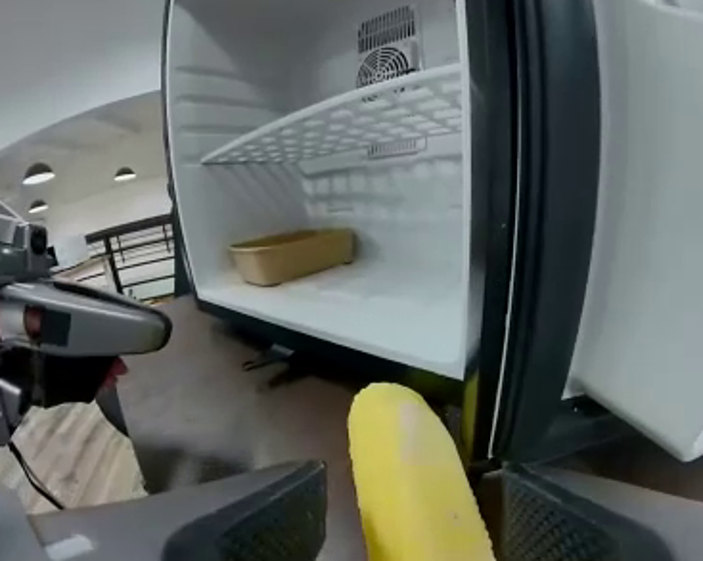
The yellow corn cob at pixel (426, 542) is how far from the camera in centimetres? -> 6.9 cm
Can you tell if point (619, 291) is more than 4.9 cm away from the camera? -> yes
How far does the camera sit from point (625, 462) in centimetres? -> 10.4 cm
Please identify which of point (535, 123) and point (192, 341) is nearest the camera. -> point (535, 123)
